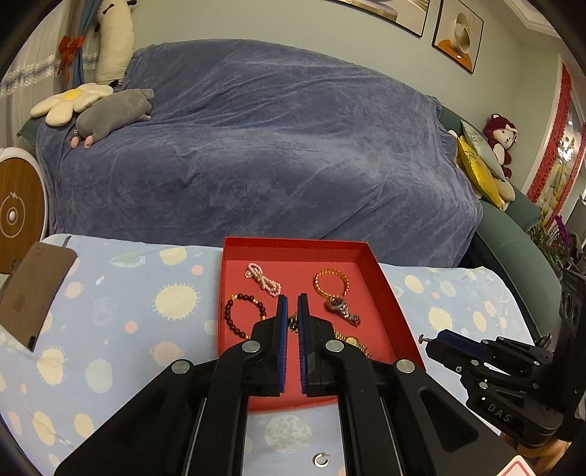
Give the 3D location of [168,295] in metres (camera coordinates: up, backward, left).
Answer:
(-0.070, -0.284, 0.179)

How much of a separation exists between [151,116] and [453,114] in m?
2.021

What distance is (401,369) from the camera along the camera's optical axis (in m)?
0.061

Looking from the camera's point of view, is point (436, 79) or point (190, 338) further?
point (436, 79)

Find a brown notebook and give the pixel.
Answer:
(37, 293)

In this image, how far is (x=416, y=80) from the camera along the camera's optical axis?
3.660 ft

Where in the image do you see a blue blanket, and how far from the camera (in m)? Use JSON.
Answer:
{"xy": [275, 147], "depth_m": 0.765}

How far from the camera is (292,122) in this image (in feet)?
3.093

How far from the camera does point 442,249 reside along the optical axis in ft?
3.078

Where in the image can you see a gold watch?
[353,342]

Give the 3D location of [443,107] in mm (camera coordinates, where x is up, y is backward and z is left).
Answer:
(1040, -1182, -1113)

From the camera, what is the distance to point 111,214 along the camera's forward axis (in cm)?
67.2

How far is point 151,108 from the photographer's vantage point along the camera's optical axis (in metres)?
0.873

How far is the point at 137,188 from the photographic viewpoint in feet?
2.137

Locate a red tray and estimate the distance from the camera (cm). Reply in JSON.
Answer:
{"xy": [389, 293], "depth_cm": 31.3}

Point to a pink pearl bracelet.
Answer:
(262, 280)

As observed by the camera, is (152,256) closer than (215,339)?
No

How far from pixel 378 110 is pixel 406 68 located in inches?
22.24

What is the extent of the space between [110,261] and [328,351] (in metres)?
0.386

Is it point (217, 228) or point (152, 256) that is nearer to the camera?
point (152, 256)

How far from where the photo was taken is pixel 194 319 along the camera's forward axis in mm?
269
